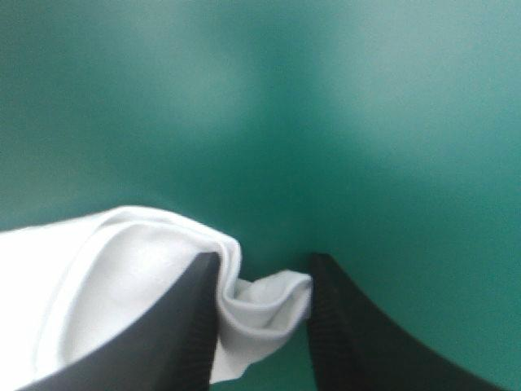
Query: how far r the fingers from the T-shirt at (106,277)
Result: ~4.5 centimetres
